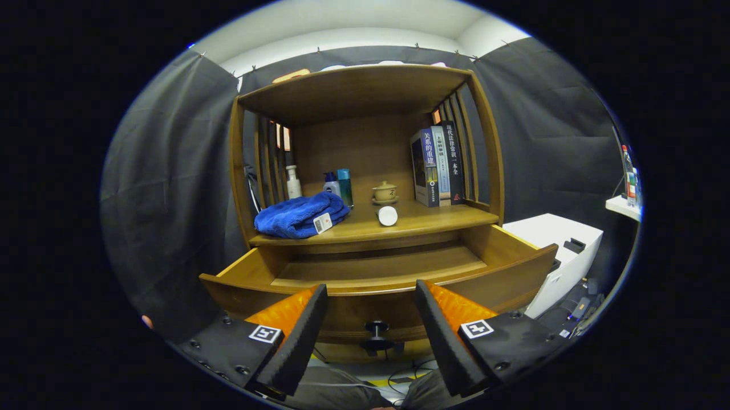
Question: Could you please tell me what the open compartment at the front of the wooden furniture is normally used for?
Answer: It is a drawer, normally used for storing things out of sight.

Question: Given 900 mm, is the small lidded tea cup at (x=385, y=191) nearer the camera than that? Answer yes or no.
Answer: Yes

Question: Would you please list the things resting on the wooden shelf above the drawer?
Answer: The shelf holds a blue towel, a few bottles, a small lidded pot, a white round object and some upright books.

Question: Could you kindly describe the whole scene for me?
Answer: A fisheye view shows a wooden shelf unit with various household items on it and its empty drawer pulled open. Two black and orange gripper jaws with square markers reach in from the bottom of the view. Dark curtains hang around the unit, and a white box-like object stands to the right.

Question: Need the closer of the white cylinder at (x=388, y=216) and the white bottle at (x=293, y=181) to the camera.
Answer: The white cylinder

